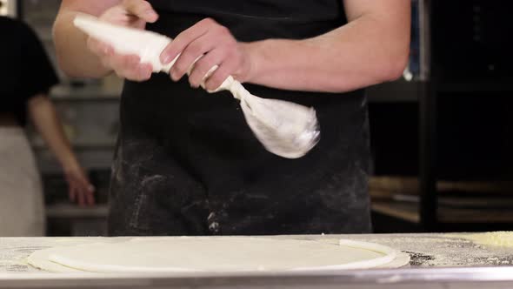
point (278, 171) or the flour-dusted dough at (211, 255) farther away	Point (278, 171)
closest to lens, point (192, 50) or point (161, 189)	Point (192, 50)
Distance (the flour-dusted dough at (211, 255), point (192, 50))	0.25 metres
point (311, 53) distance from viewpoint	1.67 metres
Euclidean point (161, 189)–point (278, 171)	0.17 metres
